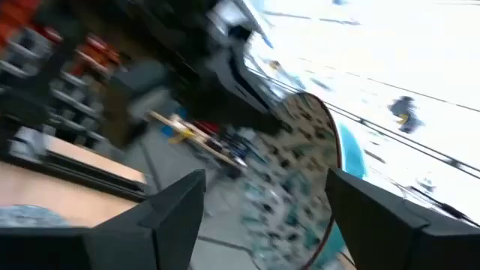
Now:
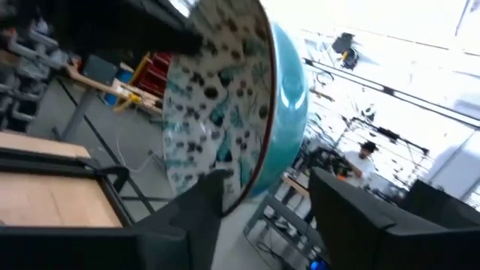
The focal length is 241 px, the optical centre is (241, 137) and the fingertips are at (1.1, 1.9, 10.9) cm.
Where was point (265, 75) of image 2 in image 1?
[333, 156]
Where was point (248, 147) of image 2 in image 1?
[315, 216]
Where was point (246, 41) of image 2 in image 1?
[318, 129]
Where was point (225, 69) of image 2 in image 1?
[299, 146]
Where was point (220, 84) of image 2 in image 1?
[293, 157]
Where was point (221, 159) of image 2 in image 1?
[290, 223]
